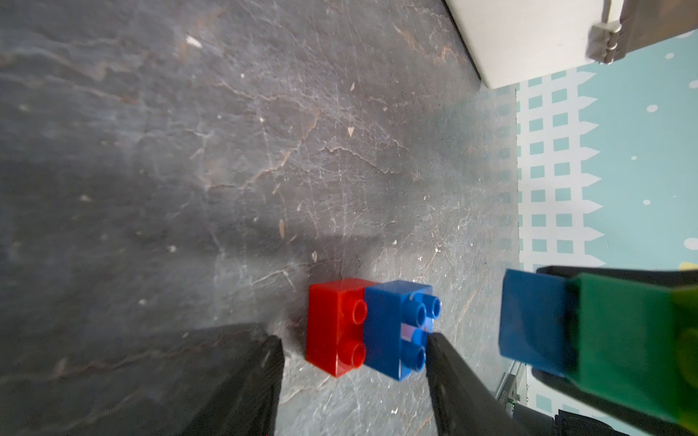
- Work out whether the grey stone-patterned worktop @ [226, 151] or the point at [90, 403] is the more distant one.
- The grey stone-patterned worktop @ [226, 151] lies farther out.
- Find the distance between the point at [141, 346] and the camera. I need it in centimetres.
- Its depth is about 6.7 centimetres.
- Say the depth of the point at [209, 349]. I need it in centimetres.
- It's 7.9 centimetres away.
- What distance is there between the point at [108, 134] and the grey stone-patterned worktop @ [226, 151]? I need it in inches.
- roughly 1.2 inches
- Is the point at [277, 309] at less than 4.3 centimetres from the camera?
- no
